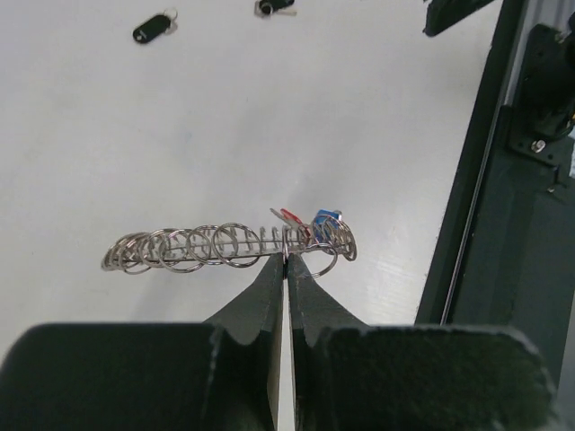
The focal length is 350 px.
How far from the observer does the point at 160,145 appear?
0.38 m

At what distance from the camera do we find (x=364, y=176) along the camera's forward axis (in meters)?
0.40

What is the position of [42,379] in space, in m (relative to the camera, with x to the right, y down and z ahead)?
(-0.022, 0.014, 0.031)

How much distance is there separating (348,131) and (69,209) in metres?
0.31

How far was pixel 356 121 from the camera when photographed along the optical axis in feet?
1.36

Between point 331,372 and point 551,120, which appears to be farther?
point 551,120

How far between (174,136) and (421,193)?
0.934 ft

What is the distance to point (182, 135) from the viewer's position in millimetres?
386

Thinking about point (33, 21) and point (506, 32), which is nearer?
point (33, 21)

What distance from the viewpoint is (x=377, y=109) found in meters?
0.42

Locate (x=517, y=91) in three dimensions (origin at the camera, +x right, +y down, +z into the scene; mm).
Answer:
(292, -167, 446)

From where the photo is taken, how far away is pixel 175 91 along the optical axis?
397 millimetres

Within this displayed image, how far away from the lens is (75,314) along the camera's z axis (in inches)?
13.14

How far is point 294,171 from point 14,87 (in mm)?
315

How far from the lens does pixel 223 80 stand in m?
0.41

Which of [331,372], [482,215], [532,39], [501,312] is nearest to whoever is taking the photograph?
[331,372]

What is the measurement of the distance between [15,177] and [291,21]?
14.05 inches

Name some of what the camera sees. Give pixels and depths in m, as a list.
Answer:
- keys (154, 27): 0.408 m
